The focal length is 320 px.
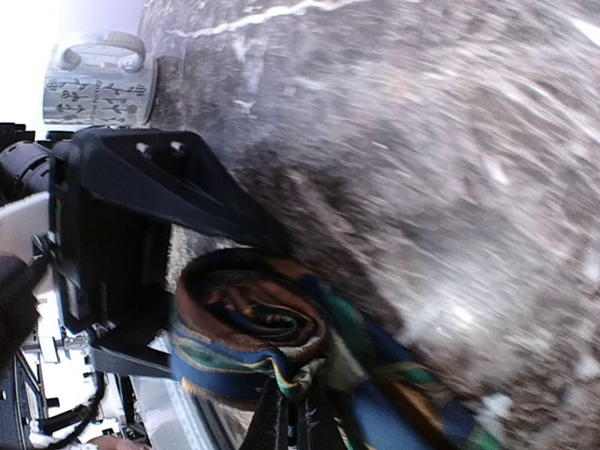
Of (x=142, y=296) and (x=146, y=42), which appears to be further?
(x=146, y=42)

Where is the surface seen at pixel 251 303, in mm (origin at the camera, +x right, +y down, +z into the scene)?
(-13, 25, 101)

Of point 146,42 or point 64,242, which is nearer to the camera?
point 64,242

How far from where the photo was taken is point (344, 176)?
0.101 metres

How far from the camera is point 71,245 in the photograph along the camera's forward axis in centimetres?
11.3

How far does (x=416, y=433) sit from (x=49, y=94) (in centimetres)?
35.9

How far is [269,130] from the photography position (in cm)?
13.3

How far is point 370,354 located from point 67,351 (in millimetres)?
3630

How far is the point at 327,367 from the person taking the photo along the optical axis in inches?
3.50

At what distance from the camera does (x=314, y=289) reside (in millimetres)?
106

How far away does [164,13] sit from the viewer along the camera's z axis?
0.298m

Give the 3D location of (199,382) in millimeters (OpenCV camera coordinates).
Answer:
(-30, 52, 95)

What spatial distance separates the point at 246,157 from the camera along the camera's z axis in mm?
149

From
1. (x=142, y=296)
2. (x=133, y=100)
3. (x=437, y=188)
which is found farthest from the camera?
(x=133, y=100)

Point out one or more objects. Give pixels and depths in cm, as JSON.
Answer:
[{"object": "small roll", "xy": [254, 323], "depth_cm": 9.5}, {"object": "patterned mug", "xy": [98, 79], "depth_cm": 25.2}]

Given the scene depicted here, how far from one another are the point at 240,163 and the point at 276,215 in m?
0.039

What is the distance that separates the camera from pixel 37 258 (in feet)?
0.405

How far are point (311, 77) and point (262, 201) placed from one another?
5.6 cm
